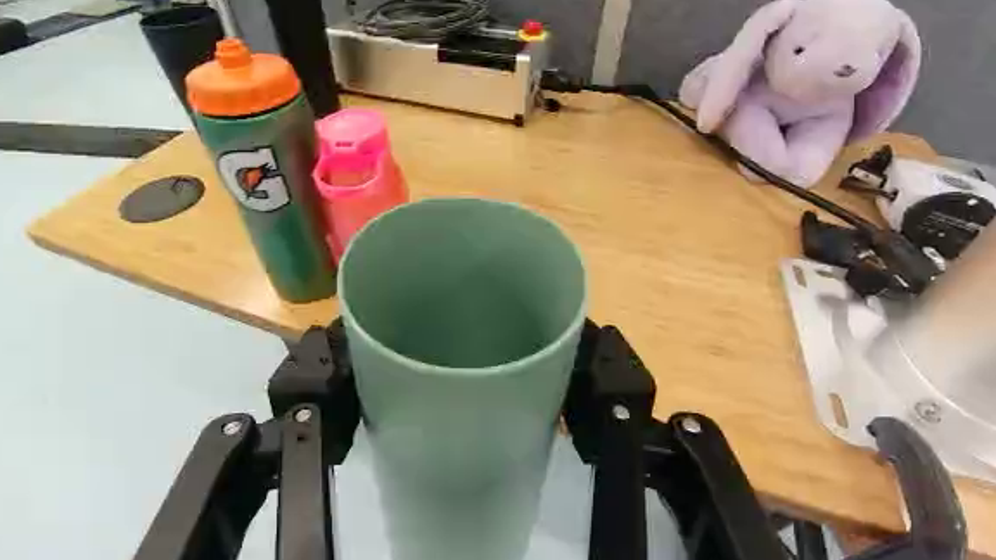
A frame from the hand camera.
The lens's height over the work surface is 28.0 cm.
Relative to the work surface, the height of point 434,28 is 10.6 cm.
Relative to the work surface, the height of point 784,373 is 0.0 cm.
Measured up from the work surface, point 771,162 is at 3.1 cm.
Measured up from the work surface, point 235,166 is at 13.1 cm.
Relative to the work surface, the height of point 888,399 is 1.5 cm.
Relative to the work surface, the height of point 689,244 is 0.0 cm.
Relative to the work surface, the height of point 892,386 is 1.6 cm.
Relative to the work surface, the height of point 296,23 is 12.3 cm.
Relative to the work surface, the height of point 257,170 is 12.8 cm.
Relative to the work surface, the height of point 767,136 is 5.2 cm.
